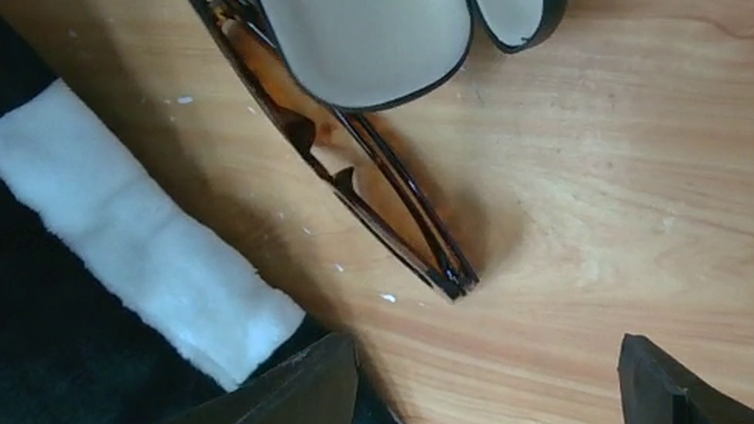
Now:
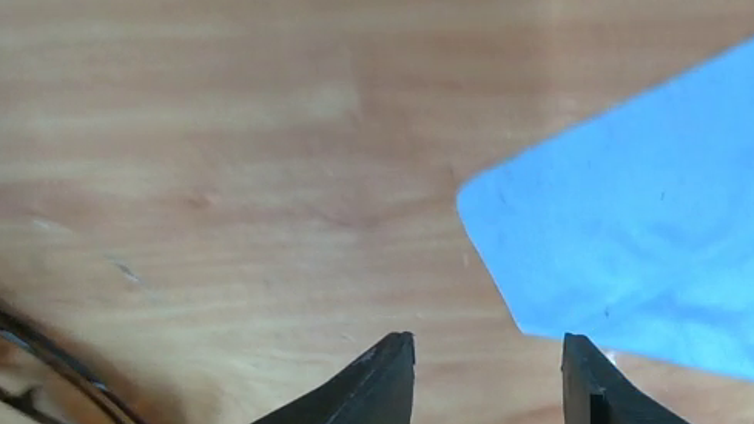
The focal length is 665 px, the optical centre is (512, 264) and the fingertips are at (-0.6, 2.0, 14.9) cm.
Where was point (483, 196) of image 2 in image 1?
out of view
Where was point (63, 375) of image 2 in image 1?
[378, 164]
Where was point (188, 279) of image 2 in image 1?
[524, 78]
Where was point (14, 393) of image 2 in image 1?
[332, 174]
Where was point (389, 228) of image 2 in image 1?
out of view
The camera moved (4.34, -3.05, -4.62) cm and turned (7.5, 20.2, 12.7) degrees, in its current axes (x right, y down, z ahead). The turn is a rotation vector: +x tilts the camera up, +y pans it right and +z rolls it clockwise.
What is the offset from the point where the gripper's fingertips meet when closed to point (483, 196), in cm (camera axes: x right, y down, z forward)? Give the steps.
Match in image 1: out of view, so can't triangulate
Estimated depth ≈ 24.9 cm
Right of the camera = (x - centre x) × depth / focal length = (483 - 512) × 24.9 / 665 = -1.1 cm
Down from the camera = (y - centre y) × depth / focal length = (196 - 264) × 24.9 / 665 = -2.5 cm
From the fingertips = (right, down, depth) - fingertips = (-1.1, -2.5, 24.9) - (-0.6, 2.0, 14.9) = (-0.5, -4.5, 10.0) cm
Between the fingers? no
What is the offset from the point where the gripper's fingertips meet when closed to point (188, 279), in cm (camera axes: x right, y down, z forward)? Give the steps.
Match in image 1: (524, 78)
Lens distortion: small
With the camera's turn undone = (524, 78) rotated by (-7.5, -20.2, -12.7) degrees = (251, 189)
Shift in y = 189 - 279 = -90 px
Pixels from centre = 189 - 264 = -75 px
Depth = (focal length × move down - pixels from centre × move ahead) / shift = (665 × (-3.05) - (-75) × (-4.62)) / (-90) = (-2028.25 - 346.5) / (-90) = -2374.75 / (-90) = 26.4 cm
Right of the camera = (x - centre x) × depth / focal length = (188 - 512) × 26.4 / 665 = -12.9 cm
Down from the camera = (y - centre y) × depth / focal length = (279 - 264) × 26.4 / 665 = 0.6 cm
From the fingertips = (right, down, depth) - fingertips = (-12.9, 0.6, 26.4) - (-0.6, 2.0, 14.9) = (-12.3, -1.4, 11.5) cm
Between the fingers? no
